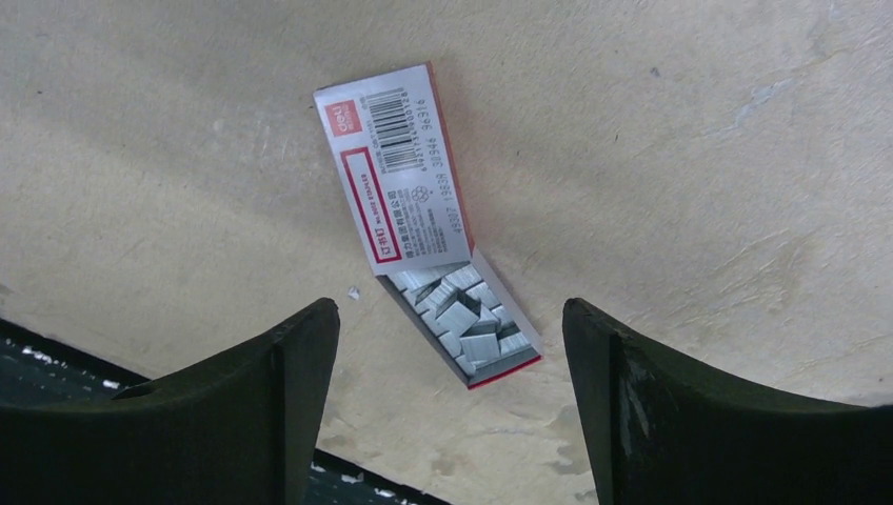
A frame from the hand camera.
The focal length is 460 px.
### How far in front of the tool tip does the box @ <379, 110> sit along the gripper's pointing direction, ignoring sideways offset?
Looks like 4.4 cm.

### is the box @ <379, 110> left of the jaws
yes

